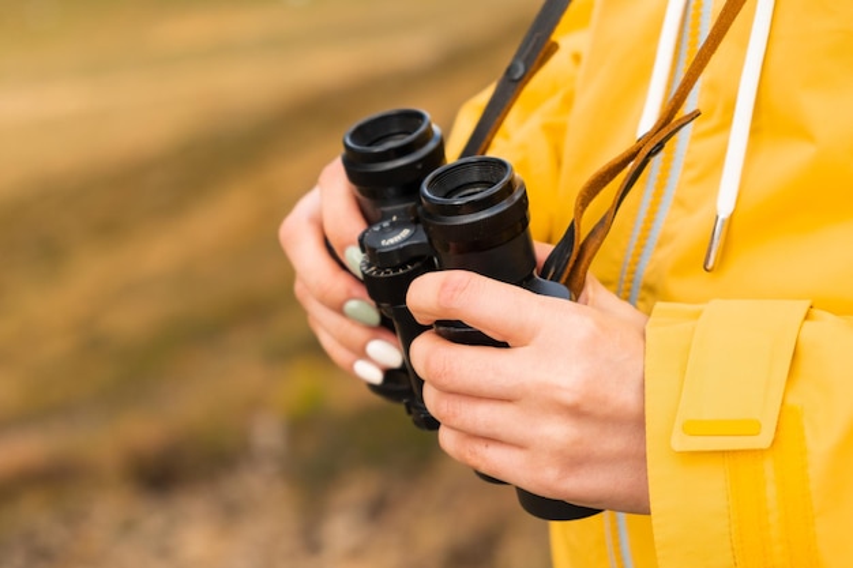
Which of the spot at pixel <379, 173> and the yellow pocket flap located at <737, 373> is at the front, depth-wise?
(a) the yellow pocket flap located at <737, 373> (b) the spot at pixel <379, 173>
a
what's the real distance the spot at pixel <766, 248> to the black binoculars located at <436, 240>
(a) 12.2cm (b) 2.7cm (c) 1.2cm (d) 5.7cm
a
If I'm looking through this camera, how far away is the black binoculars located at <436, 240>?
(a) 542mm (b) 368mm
a
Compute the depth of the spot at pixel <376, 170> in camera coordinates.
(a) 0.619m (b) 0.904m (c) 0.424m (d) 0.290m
a
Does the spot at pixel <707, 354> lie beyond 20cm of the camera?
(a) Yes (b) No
a
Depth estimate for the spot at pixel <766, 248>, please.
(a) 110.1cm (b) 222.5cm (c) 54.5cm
c
